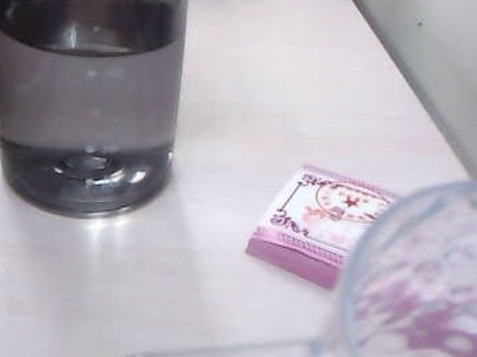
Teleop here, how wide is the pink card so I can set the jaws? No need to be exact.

About 35 mm.

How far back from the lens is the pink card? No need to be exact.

About 221 mm.

